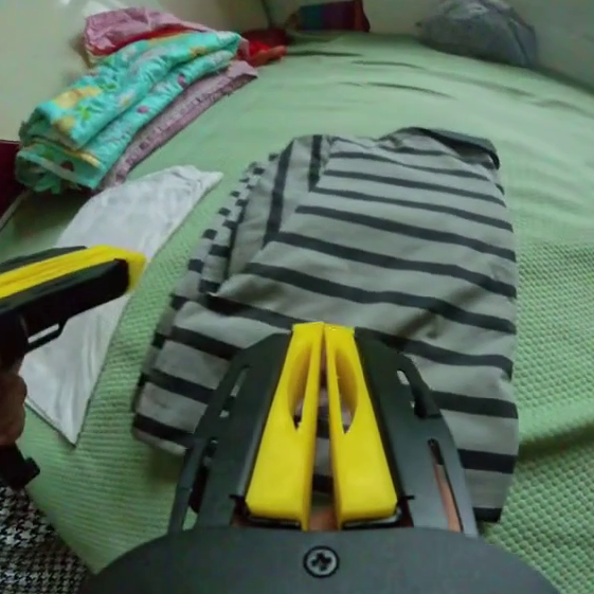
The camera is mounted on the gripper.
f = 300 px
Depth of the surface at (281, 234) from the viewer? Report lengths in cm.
24.6 centimeters
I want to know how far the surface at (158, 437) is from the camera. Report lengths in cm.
19.2 centimeters
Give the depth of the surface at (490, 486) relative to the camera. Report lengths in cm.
13.3 centimeters
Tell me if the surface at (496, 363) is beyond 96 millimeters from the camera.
Yep
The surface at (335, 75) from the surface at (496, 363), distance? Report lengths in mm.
750 millimeters
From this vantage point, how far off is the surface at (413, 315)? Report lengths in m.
0.203 meters
